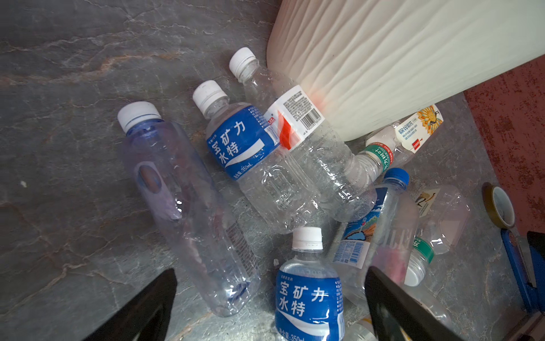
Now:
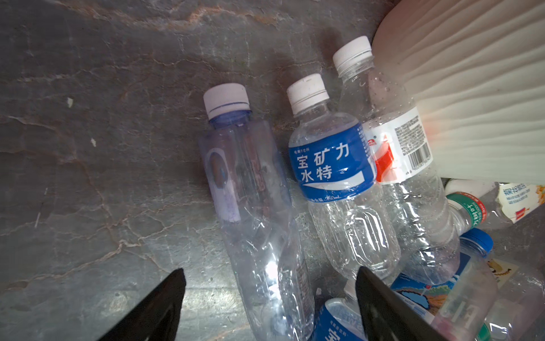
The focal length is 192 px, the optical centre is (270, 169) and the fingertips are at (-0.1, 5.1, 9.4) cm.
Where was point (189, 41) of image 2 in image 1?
[104, 84]
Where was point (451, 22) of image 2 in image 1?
[295, 22]
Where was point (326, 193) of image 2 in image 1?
[240, 165]
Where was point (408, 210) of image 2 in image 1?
[316, 161]
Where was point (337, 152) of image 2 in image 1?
[236, 129]
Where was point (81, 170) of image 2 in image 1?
[14, 210]
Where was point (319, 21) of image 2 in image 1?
[216, 47]
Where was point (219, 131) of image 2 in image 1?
[135, 142]
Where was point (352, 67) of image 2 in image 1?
[244, 71]
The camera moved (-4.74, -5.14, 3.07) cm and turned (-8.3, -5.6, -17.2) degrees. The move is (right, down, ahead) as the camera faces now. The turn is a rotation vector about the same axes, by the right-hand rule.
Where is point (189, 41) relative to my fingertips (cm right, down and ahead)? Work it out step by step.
In image 1: (104, 84)
Lens distortion: small, but non-square pixels can throw off triangulation
Depth ≈ 16.2 cm
Right of the camera ≈ -6.9 cm
Down from the camera ≈ -10.1 cm
From the fingertips = (right, down, depth) − fingertips = (-6.9, -10.1, 16.2) − (-0.1, 5.1, 9.4) = (-6.8, -15.2, 6.8) cm
Is that point where the fingertips would close? no
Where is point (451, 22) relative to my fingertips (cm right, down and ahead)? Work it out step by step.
In image 1: (295, 22)
Lens distortion: small, but non-square pixels can throw off triangulation
Depth ≈ 14.6 cm
Right of the camera ≈ 13.8 cm
Down from the camera ≈ -10.4 cm
From the fingertips = (right, down, depth) − fingertips = (13.8, -10.4, 14.6) − (-0.1, 5.1, 9.4) = (13.9, -15.5, 5.2) cm
Is that point where the fingertips would close? no
